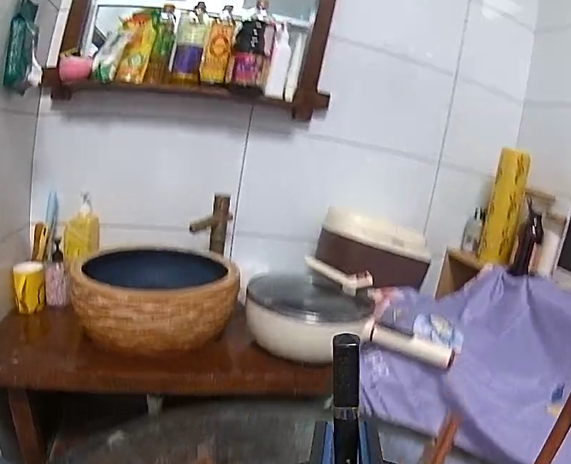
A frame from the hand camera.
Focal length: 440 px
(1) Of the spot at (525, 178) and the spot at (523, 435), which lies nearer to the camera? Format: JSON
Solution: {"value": "spot at (523, 435)"}
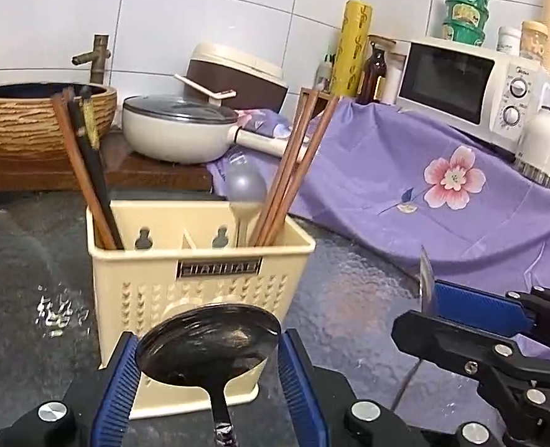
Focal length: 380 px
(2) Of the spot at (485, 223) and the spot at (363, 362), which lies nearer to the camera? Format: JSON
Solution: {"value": "spot at (363, 362)"}
